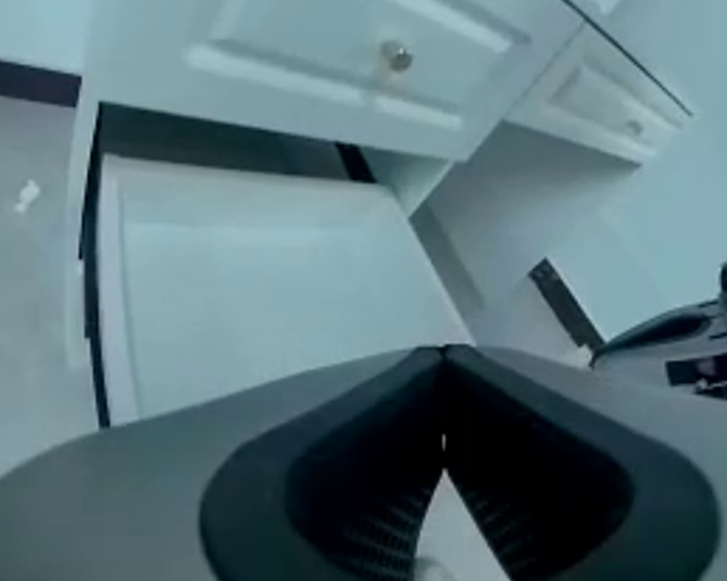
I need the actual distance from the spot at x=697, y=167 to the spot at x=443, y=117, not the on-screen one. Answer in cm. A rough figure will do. 101 cm
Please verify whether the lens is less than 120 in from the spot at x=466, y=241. yes
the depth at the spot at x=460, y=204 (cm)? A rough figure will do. Depth: 119 cm.
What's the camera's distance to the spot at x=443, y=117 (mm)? The camera is 398 mm from the spot at x=443, y=117.
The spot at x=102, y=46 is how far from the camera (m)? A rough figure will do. Roughly 0.22 m.
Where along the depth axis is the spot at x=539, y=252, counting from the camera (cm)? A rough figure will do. Looks like 106 cm.
